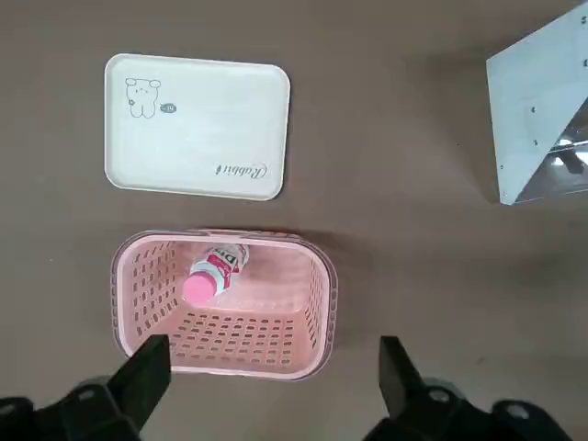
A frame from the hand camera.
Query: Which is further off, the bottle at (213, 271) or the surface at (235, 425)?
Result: The surface at (235, 425) is farther.
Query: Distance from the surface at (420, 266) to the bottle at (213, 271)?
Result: My estimate is 36.9 cm.
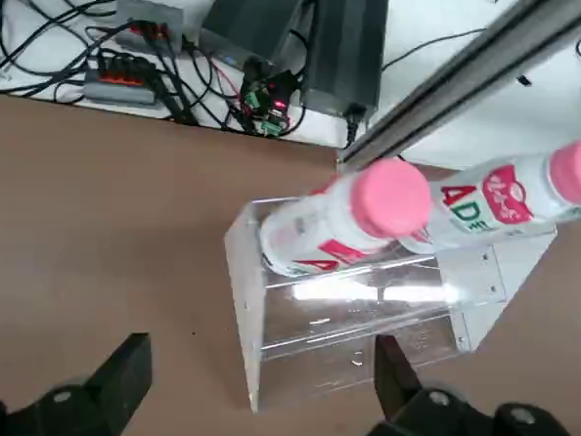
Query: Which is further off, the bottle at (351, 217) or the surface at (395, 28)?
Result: The surface at (395, 28) is farther.
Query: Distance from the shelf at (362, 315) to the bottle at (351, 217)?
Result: My estimate is 30.4 cm.
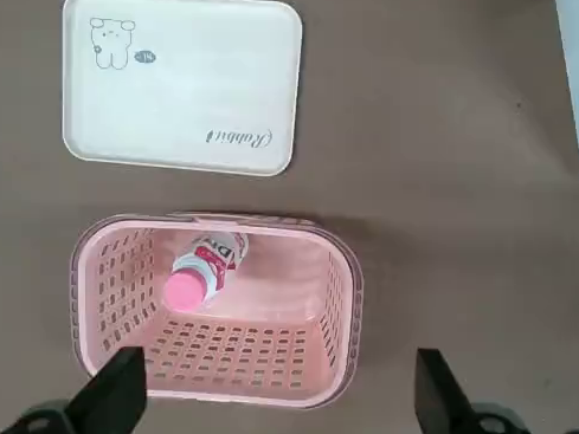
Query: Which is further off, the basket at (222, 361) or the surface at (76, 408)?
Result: The basket at (222, 361) is farther.
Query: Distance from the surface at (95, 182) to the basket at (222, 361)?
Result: My estimate is 29.7 cm.
